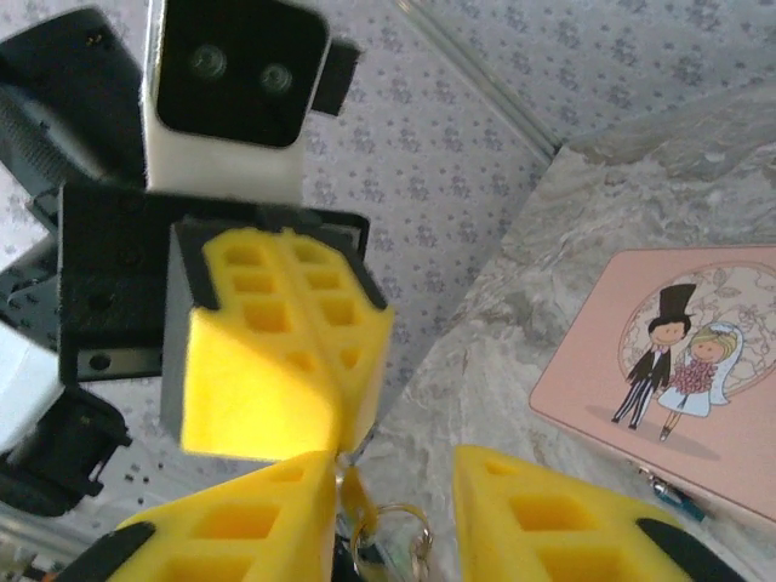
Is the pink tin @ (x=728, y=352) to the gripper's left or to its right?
The answer is right.
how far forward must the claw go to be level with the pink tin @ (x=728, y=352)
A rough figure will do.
The pink tin @ (x=728, y=352) is 19 cm ahead.
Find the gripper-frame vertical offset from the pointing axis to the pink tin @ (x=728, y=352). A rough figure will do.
Move the gripper 9 cm down.
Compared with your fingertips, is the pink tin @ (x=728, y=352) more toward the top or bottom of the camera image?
The pink tin @ (x=728, y=352) is nearer the top of the camera image than the fingertips.
